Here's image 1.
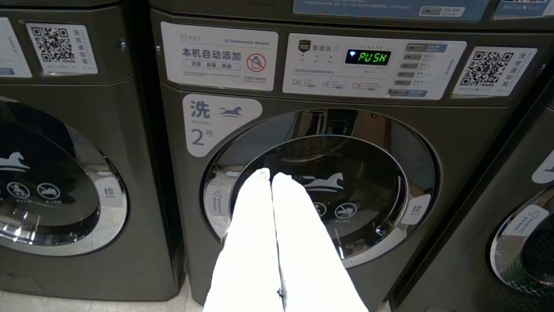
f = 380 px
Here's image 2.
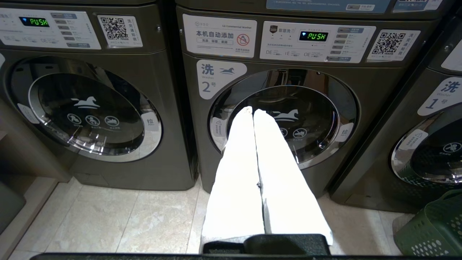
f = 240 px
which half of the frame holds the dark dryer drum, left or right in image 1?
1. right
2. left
1
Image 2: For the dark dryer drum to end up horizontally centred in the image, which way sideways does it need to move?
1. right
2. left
1
